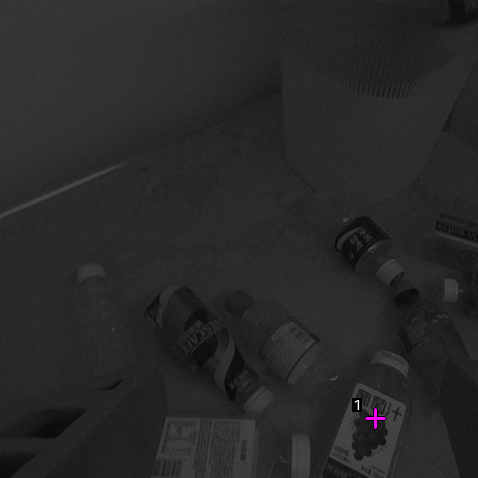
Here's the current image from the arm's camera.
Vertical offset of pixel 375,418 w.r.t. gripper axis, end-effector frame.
down by 0.25m

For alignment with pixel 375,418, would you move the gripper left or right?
right

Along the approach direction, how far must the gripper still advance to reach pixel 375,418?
0.19m

